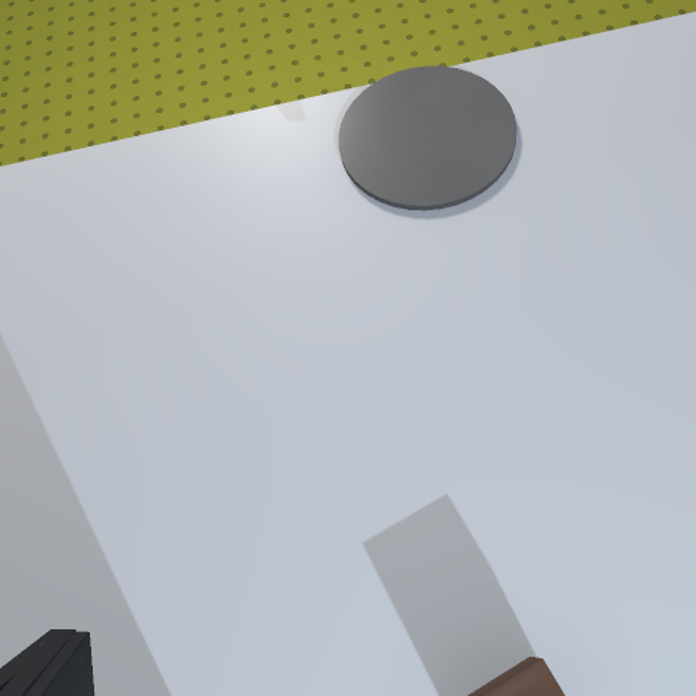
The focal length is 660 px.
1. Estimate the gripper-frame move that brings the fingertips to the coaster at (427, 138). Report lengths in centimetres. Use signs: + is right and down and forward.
(1.6, -11.6, 26.1)
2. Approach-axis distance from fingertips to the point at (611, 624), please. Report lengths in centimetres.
12.8
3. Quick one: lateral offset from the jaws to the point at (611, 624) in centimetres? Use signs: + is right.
8.0
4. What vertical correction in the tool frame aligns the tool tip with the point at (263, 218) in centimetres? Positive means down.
-7.5
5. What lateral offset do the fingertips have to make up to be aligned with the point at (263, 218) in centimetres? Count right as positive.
-6.8
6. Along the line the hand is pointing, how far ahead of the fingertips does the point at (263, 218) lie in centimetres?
24.7
